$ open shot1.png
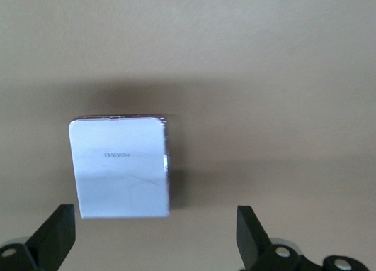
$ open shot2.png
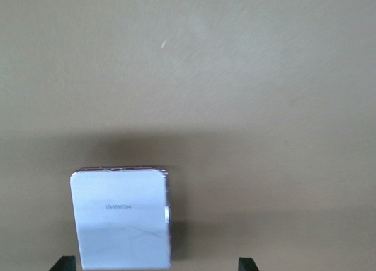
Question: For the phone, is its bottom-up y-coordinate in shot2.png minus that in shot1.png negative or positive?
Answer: negative

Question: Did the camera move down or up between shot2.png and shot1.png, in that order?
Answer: down

